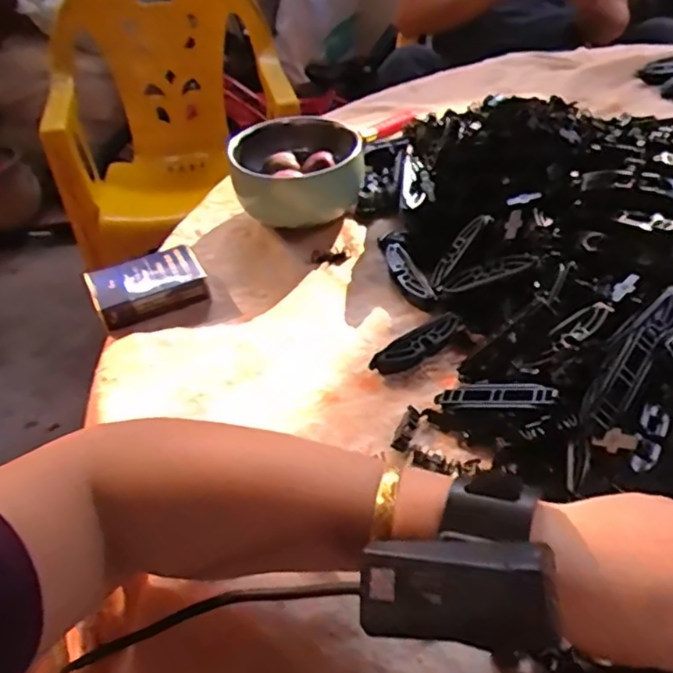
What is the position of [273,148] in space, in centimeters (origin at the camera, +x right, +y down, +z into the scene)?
(-6.0, -17.8, 59.2)

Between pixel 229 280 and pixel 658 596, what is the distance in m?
0.385

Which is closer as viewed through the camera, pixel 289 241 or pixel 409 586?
pixel 409 586

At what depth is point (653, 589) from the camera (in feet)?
0.812

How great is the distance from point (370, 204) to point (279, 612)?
380mm

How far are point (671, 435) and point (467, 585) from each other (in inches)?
8.24

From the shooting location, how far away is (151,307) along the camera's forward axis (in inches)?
19.82

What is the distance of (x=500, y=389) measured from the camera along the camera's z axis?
0.403 m

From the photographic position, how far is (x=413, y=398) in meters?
0.429

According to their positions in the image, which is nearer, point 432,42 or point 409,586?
point 409,586

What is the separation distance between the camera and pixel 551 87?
2.593 feet

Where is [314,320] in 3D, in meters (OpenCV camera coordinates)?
(-0.017, -0.013, 0.491)

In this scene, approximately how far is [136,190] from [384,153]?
1107 millimetres

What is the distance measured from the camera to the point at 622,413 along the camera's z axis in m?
0.360

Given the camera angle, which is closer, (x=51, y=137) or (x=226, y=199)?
(x=226, y=199)

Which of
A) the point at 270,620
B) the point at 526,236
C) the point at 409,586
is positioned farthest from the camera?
the point at 526,236

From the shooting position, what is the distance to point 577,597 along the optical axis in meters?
0.250

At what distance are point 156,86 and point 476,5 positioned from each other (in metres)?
0.861

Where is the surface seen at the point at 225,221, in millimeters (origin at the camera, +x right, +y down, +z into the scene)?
(-109, -112, 610)

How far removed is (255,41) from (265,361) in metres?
1.317

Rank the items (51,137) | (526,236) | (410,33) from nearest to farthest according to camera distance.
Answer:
(526,236) → (51,137) → (410,33)

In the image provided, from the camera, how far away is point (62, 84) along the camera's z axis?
1497mm

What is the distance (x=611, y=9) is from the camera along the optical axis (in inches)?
46.50
